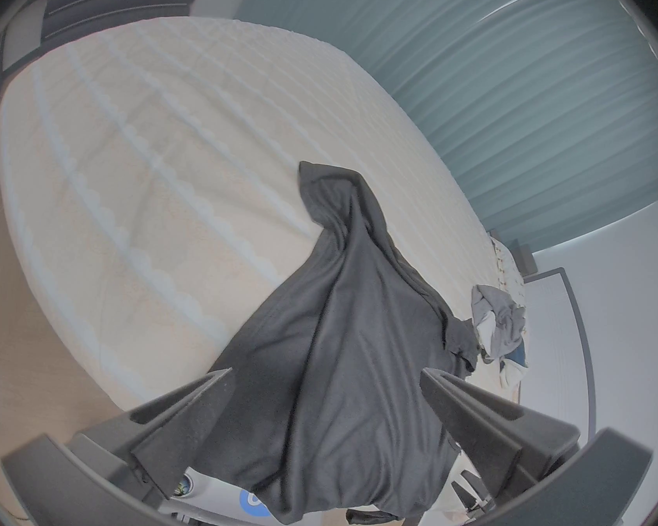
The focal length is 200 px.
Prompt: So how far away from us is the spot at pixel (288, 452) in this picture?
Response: 13.8 cm.

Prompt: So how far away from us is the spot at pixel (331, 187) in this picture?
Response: 27.5 cm.

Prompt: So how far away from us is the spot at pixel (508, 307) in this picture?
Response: 50.0 cm.

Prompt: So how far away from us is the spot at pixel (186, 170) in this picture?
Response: 17.5 cm.

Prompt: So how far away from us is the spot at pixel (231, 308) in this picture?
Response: 16.5 cm.

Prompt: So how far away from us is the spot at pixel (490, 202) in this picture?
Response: 127.3 cm.

